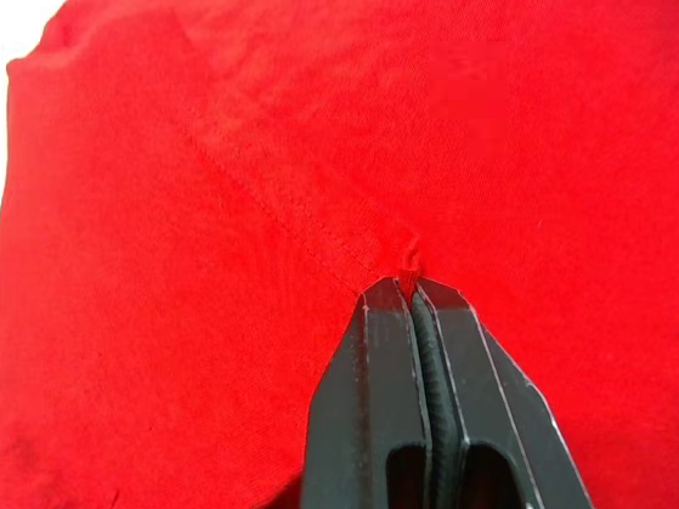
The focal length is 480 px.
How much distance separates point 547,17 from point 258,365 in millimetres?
123

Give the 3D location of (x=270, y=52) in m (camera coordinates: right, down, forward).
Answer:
(-0.022, -0.063, 0.150)

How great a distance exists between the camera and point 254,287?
117mm

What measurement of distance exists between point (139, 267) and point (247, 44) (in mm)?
79

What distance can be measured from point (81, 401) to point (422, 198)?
97 mm

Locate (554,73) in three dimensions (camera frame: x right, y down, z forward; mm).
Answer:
(59, -49, 128)

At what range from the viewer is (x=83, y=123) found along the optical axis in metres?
0.15

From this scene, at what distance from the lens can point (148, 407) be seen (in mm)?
111

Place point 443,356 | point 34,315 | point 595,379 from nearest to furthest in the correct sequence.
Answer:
point 443,356 → point 595,379 → point 34,315

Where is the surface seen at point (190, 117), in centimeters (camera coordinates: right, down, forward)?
(-4.4, -4.1, 14.2)

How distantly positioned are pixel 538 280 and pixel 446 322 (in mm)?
44

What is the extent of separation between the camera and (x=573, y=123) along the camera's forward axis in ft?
0.40

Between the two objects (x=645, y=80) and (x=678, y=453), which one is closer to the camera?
(x=678, y=453)

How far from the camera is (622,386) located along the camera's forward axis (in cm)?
9.3

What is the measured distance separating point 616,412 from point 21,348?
0.477 ft

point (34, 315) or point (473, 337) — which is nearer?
point (473, 337)

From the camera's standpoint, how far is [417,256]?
110 millimetres

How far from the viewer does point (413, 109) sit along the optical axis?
13.0cm

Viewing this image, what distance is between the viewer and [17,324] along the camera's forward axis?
133mm

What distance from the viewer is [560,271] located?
10.6cm

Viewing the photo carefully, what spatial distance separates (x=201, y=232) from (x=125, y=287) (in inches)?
0.97

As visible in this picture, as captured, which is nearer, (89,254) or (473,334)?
(473,334)

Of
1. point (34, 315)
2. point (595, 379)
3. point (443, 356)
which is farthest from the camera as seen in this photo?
point (34, 315)
